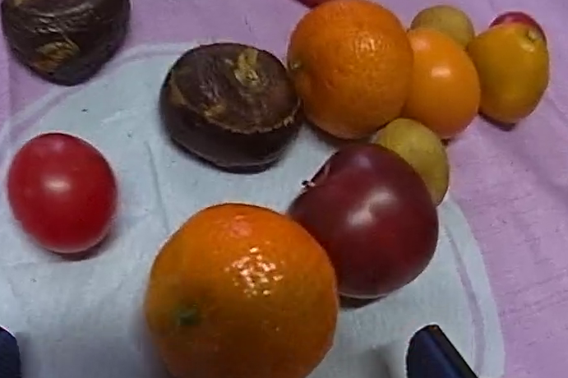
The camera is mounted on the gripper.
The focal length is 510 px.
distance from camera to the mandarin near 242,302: 0.093 m
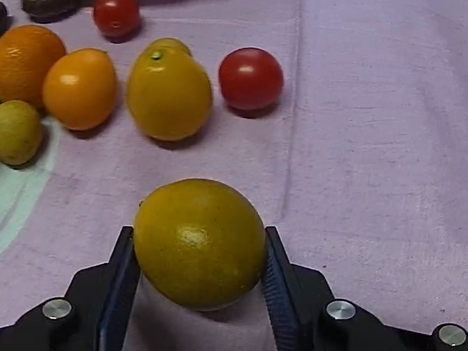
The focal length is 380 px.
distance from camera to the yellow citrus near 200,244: 0.094 m
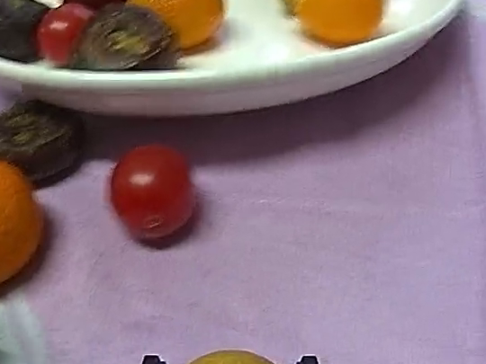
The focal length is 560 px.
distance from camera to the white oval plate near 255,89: 0.174 m
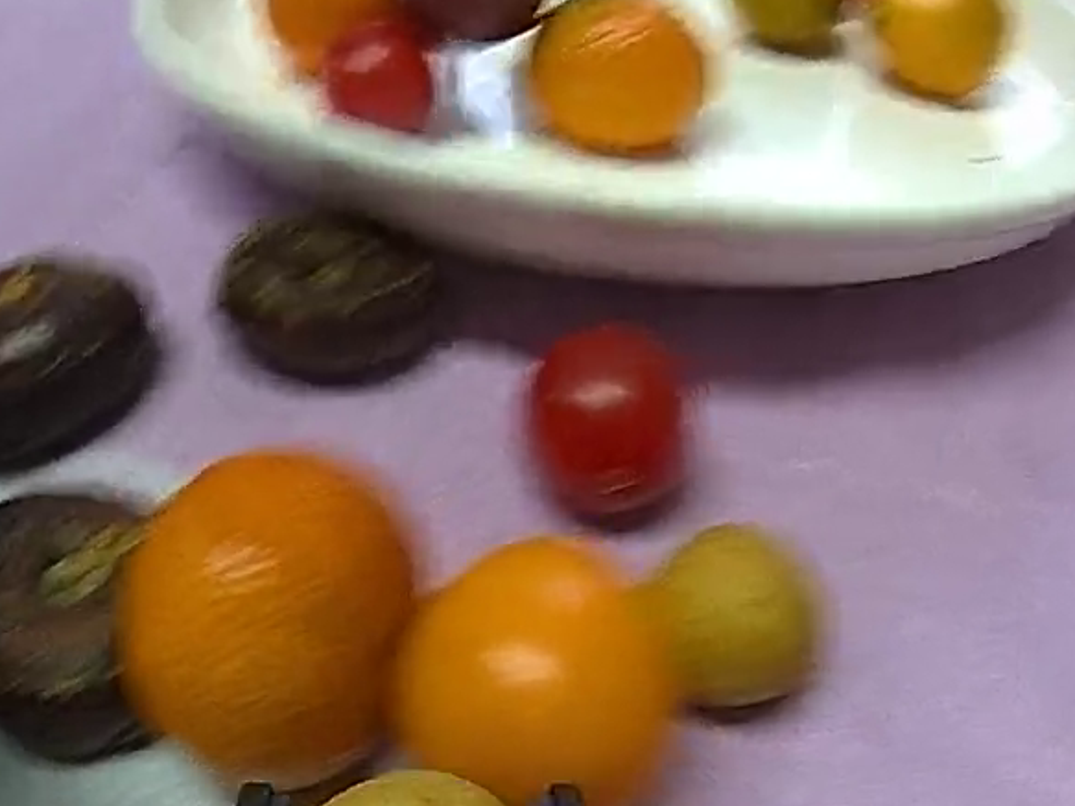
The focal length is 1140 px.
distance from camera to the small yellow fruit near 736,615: 0.147 m
